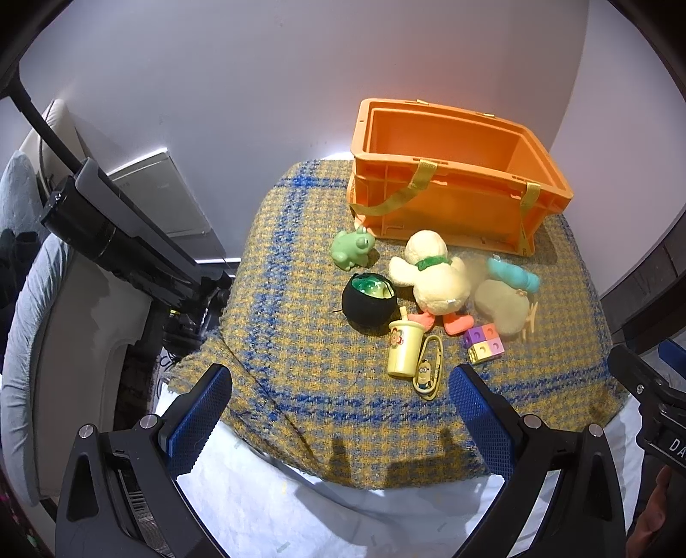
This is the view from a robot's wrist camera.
range delta pixel (428, 145) minus pixel (213, 407) (centimetres)	27.1
range delta pixel (491, 159) minus pixel (532, 168) (centimetres)	6.9
range delta pixel (205, 147) minus pixel (481, 363) (centimetres)	17.5
pixel (218, 348) camera range (centimetres)	26.4
pixel (213, 407) distance from pixel (205, 147) (centimetres)	53.7
